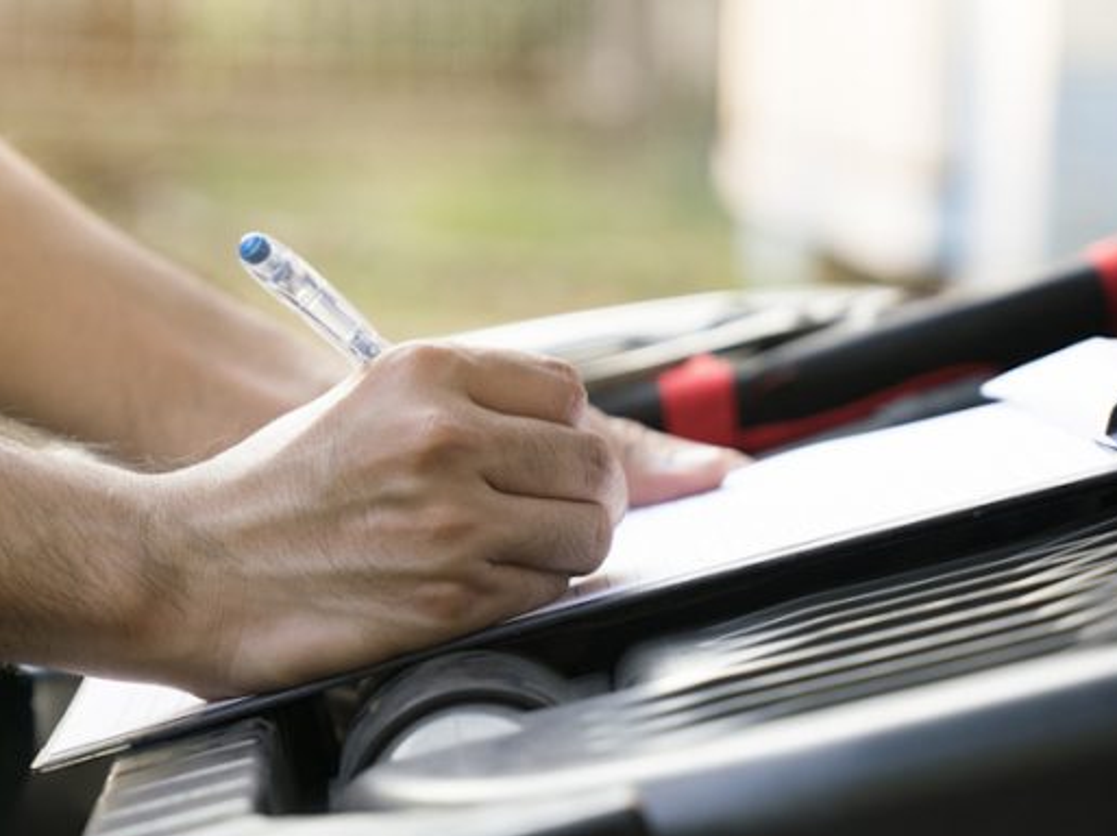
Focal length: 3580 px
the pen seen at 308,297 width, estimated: 1.1 centimeters
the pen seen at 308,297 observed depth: 94.1 centimeters
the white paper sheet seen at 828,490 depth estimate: 85.5 centimeters
